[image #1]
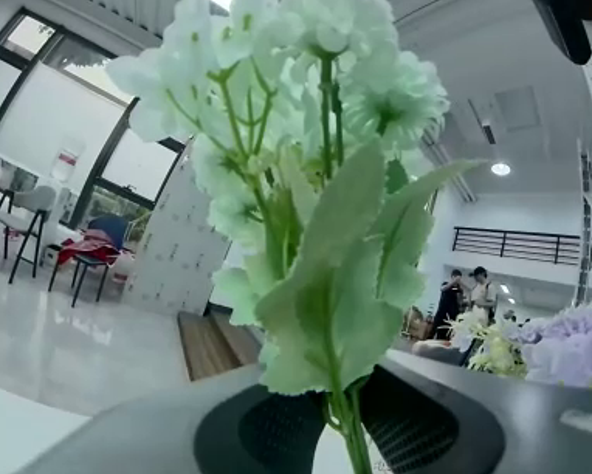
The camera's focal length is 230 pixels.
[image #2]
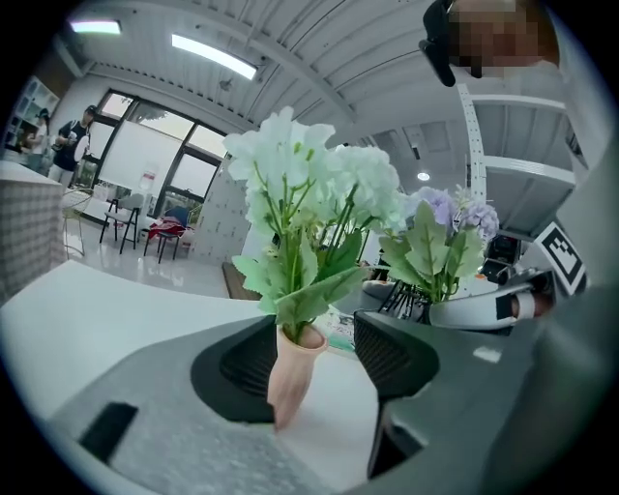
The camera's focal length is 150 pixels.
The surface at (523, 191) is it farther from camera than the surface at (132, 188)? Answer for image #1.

Yes

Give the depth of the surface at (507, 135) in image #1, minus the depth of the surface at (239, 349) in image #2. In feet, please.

11.0

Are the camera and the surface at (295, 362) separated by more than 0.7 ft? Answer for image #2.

No

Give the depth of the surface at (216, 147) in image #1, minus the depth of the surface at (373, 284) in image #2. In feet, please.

-10.2

